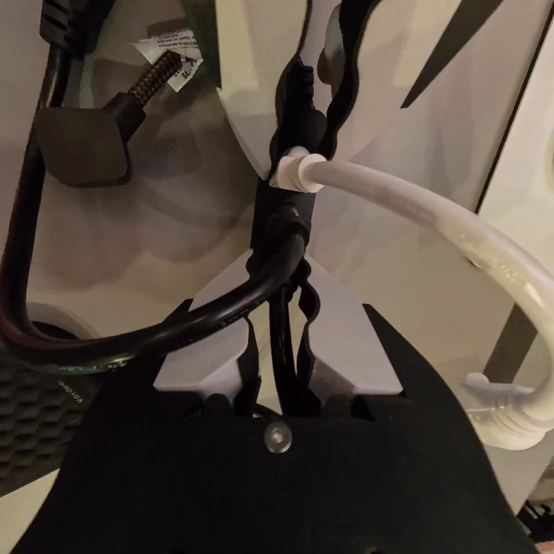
<question>If I drew a straight line from the black plug at pixel (287, 224) to the black textured strap at pixel (30, 404), how long would it be? Answer in millimeters.</question>
<answer>233</answer>
<question>Estimate depth: the point at (53, 228). Answer in millimeters.</question>
<answer>156</answer>
<question>What's the distance from my viewpoint to the black textured strap at pixel (30, 404)? Answer in millimeters.</question>
<answer>173</answer>
<question>Looking at this photo, is the point at (551, 245) or the black plug at pixel (287, 224) farther from where the picture was taken?</question>
<answer>point at (551, 245)</answer>
<question>please estimate depth for the point at (531, 135)
Answer in millimeters.</question>
<answer>179</answer>
<question>How far is the point at (297, 412) to the point at (531, 135)? Answer in millimeters.</question>
<answer>263</answer>
